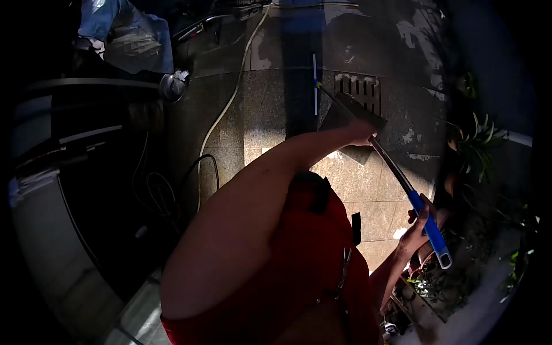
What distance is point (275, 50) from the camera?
1.186 metres

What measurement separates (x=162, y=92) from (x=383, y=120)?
1923 millimetres

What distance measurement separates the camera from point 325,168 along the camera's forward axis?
4.469 feet

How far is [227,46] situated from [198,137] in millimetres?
821

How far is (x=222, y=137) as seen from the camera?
4.545 ft

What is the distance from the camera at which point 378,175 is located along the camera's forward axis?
1328 millimetres

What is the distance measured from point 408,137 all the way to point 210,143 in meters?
1.689

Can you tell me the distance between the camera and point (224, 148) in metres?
1.395

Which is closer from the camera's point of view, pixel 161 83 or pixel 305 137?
pixel 305 137

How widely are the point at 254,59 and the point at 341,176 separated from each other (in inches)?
45.77

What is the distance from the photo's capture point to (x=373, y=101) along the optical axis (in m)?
1.181

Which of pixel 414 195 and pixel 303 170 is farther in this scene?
pixel 303 170

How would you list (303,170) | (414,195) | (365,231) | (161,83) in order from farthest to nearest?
(365,231), (161,83), (303,170), (414,195)

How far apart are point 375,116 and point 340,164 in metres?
0.491

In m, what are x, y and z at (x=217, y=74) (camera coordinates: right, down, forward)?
(-0.496, -0.742, 1.285)

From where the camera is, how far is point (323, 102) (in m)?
1.230

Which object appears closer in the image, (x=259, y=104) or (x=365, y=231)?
(x=259, y=104)

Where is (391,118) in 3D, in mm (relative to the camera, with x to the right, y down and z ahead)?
(936, -362, 1186)

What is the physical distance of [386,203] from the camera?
1384 millimetres

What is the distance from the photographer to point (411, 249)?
246mm

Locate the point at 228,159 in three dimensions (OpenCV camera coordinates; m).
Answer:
(-0.389, -0.032, 1.412)

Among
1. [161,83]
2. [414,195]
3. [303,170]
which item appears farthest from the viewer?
[161,83]

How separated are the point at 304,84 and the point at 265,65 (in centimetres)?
33.2
